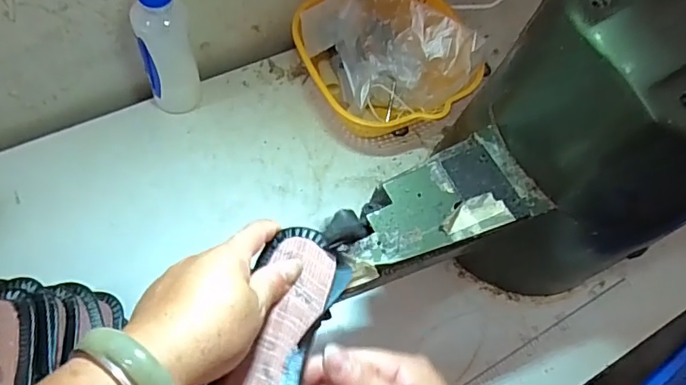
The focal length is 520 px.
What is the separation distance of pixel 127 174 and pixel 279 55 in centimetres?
24.6

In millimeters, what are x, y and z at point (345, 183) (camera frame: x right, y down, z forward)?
(3, -11, 605)

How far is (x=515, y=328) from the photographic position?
56.0cm

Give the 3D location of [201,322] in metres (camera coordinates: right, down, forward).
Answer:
(-0.073, 0.067, 0.269)

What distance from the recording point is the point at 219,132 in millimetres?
613

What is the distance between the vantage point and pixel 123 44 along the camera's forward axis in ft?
1.820

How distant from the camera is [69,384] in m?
0.228

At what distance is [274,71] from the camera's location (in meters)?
0.662

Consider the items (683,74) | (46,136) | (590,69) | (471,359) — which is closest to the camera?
(683,74)

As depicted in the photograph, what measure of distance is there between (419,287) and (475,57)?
26.4 cm

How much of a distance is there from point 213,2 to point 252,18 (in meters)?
0.060

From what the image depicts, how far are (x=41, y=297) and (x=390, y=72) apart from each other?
1.427 feet

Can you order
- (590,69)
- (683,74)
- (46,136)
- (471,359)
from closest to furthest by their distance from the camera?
(683,74), (590,69), (471,359), (46,136)

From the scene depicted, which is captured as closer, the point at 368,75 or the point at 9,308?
the point at 9,308

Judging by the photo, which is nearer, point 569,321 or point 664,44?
point 664,44

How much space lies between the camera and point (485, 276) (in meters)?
0.575

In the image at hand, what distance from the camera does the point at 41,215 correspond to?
0.544 m

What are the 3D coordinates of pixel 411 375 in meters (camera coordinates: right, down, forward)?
(0.042, 0.111, 0.316)

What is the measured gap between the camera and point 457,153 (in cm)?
43.3

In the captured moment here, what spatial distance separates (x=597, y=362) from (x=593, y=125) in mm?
287

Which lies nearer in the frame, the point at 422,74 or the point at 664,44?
the point at 664,44

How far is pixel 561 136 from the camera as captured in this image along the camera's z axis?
42.7 cm

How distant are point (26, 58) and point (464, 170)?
1.439ft
